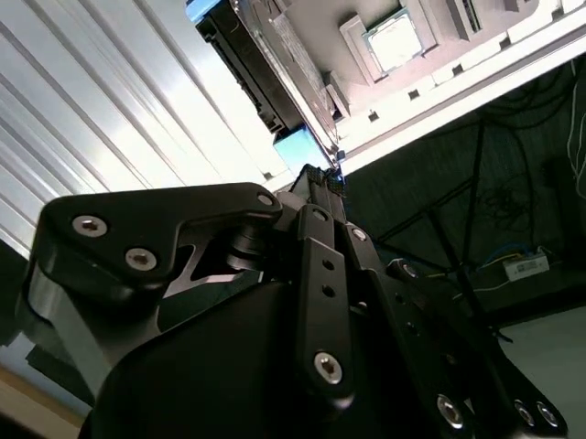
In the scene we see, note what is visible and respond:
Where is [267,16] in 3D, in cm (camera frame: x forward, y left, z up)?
(20.0, 1.3, 11.2)

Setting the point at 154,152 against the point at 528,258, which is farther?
the point at 528,258

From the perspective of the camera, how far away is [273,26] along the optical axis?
0.202 meters

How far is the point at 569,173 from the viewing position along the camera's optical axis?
1208 mm

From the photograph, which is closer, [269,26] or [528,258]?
[269,26]

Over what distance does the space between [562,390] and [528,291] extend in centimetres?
37.5

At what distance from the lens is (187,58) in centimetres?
31.8

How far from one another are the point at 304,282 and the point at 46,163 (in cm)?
40.9

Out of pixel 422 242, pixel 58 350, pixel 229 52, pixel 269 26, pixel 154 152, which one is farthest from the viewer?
pixel 422 242

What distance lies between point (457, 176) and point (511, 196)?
0.709ft

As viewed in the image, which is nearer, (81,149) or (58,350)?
(58,350)

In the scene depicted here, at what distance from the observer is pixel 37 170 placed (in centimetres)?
39.1

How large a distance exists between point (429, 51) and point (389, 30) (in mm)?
37

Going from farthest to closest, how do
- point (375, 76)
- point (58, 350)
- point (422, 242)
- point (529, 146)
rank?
point (422, 242) > point (529, 146) > point (375, 76) > point (58, 350)

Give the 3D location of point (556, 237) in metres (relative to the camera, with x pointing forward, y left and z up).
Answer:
(1.340, -0.990, -0.074)

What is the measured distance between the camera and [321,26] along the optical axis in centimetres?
29.0

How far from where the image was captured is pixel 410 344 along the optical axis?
0.255ft

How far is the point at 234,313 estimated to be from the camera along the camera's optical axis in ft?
0.249

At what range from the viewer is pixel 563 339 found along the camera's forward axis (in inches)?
57.94

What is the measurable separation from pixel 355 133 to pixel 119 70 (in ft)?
0.741

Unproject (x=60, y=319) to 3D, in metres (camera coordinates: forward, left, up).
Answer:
(0.072, 0.046, -0.021)

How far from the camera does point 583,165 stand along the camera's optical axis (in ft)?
3.914
